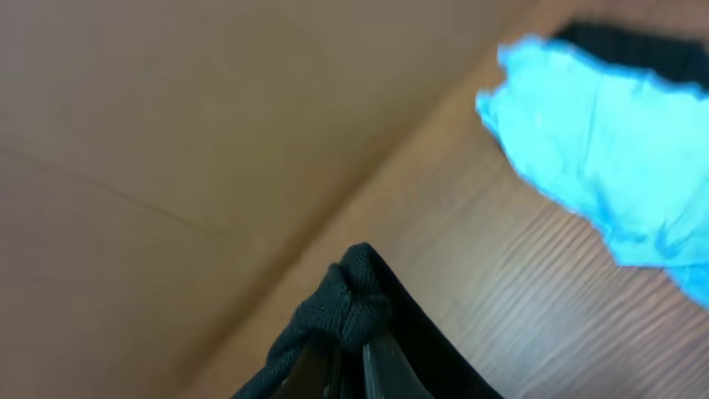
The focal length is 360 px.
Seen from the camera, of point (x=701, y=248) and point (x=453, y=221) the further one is point (x=453, y=221).
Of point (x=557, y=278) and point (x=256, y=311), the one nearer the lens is point (x=557, y=278).
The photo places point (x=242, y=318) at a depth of 68.0 centimetres.
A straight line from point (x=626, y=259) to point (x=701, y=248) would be 6.2 centimetres long.
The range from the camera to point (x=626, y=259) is 39.6 centimetres.
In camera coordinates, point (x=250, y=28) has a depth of 39.0 centimetres.
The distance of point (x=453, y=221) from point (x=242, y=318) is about 43.5 centimetres.
